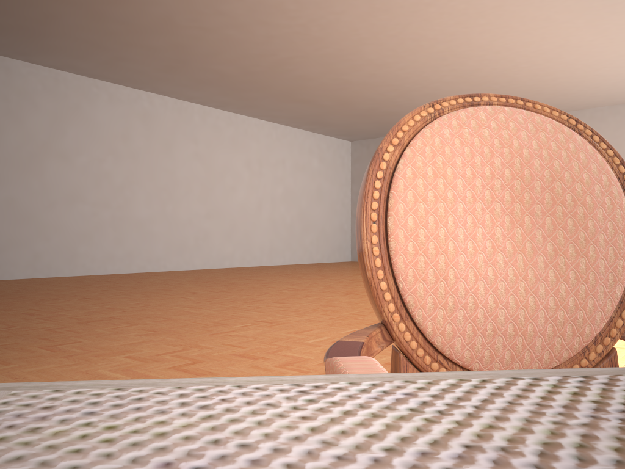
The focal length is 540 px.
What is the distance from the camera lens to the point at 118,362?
10.5ft

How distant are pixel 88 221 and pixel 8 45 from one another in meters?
3.47

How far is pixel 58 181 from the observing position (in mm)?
10456

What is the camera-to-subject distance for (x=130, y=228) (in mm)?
11685

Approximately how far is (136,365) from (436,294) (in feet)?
9.18

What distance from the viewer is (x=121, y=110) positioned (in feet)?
37.8

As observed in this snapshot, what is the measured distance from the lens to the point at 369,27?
836 centimetres

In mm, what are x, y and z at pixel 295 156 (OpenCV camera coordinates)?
(-510, -2476, 15878)

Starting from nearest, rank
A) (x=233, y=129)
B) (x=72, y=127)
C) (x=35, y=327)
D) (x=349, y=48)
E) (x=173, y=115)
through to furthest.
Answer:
1. (x=35, y=327)
2. (x=349, y=48)
3. (x=72, y=127)
4. (x=173, y=115)
5. (x=233, y=129)

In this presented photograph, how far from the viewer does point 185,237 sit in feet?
42.0

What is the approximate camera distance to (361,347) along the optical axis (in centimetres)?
60

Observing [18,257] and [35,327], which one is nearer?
[35,327]

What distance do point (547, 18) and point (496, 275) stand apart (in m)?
8.67

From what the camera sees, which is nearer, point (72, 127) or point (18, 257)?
point (18, 257)

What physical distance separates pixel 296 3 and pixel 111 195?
5.98 meters

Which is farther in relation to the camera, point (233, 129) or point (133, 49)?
point (233, 129)

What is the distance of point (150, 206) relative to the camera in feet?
39.6

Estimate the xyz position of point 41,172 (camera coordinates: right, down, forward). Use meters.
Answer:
(-5.11, -1.29, 10.21)

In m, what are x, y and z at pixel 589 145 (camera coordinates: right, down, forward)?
(0.37, -0.13, 0.72)

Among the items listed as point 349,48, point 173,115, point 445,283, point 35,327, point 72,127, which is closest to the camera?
point 445,283

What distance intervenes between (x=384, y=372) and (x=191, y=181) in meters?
13.0

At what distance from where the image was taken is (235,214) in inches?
553

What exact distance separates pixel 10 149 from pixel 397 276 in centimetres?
1081
